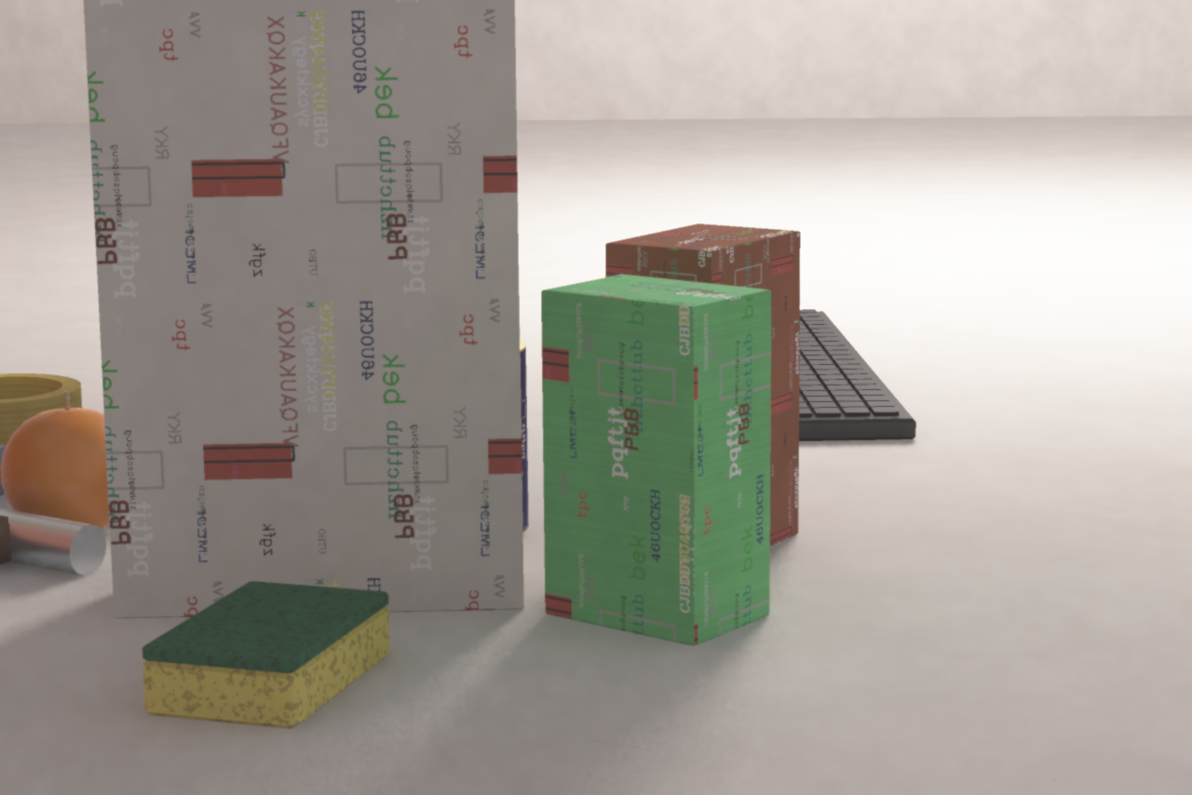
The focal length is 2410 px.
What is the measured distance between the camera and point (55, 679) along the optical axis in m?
1.085

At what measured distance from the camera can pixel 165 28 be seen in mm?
1123

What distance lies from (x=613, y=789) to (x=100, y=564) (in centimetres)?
42.3

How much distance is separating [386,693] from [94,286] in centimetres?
126.1

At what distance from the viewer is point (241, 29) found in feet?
3.690

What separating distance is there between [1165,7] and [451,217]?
3020 millimetres

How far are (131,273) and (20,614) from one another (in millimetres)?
182

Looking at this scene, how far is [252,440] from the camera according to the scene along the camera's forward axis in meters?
1.163

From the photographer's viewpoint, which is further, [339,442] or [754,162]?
[754,162]

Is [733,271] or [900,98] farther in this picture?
[900,98]

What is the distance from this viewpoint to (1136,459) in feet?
4.920

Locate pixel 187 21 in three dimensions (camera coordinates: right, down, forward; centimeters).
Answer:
(-19.0, -17.5, 112.3)

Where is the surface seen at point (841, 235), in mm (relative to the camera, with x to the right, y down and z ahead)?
(259, -170, 2543)

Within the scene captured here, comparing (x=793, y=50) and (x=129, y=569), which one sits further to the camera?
(x=793, y=50)

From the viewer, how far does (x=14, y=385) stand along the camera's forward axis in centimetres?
154.6

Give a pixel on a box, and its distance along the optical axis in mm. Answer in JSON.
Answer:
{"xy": [656, 455], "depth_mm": 1120}

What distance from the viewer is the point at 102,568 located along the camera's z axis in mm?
1269

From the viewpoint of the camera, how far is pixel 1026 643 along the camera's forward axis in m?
1.125
